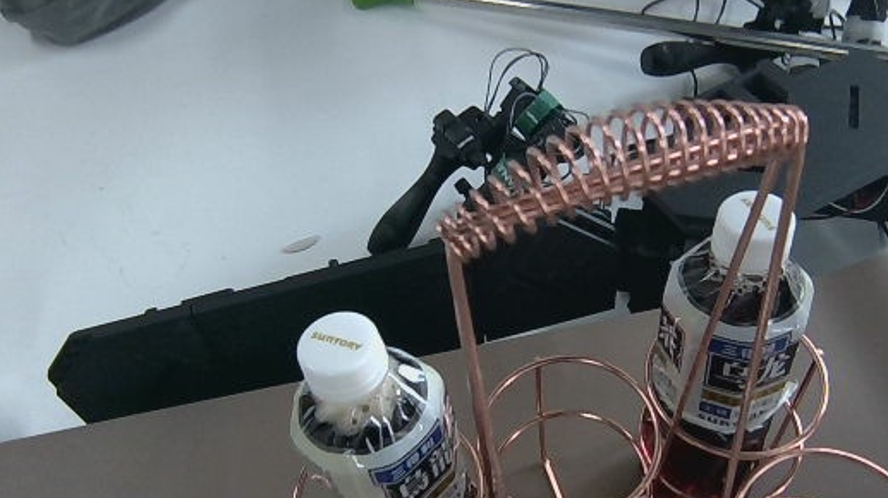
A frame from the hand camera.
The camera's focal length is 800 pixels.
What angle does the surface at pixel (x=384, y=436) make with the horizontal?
approximately 33°
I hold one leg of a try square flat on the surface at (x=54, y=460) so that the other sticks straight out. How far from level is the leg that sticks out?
approximately 90°
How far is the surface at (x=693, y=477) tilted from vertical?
approximately 4°
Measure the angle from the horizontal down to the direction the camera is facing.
approximately 49°
